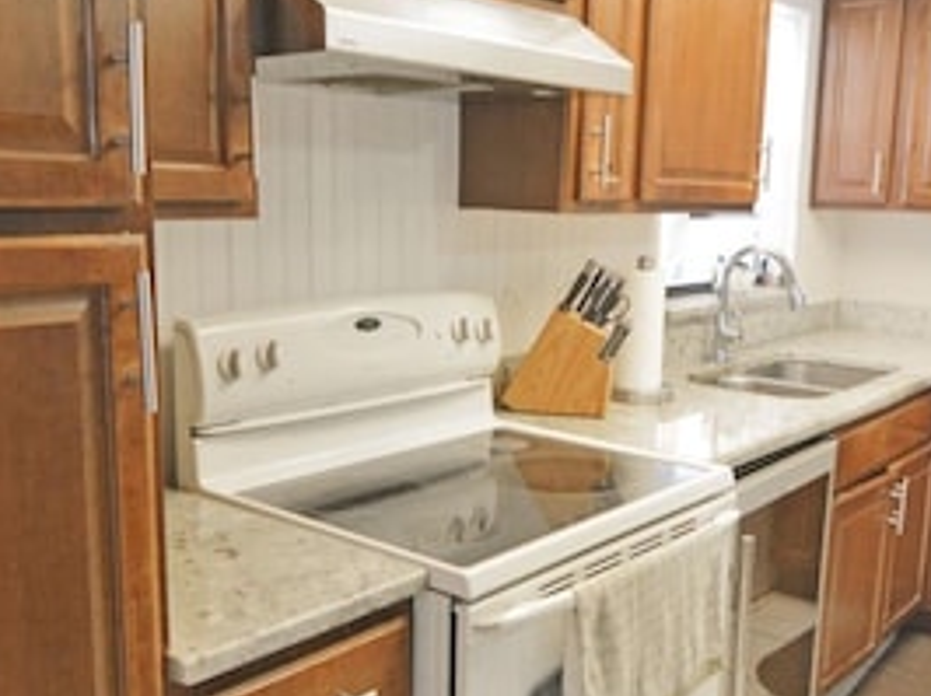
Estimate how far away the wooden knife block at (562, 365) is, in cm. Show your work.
Endpoints: (500, 393), (611, 393)
True span ≈ 24.5 cm
Span in the image = 611 − 500 = 111 px
Focal length ≈ 1110 px
Depth = focal length × true span ÷ span in the image = 1110 × 24.5 ÷ 111 = 245.0 cm
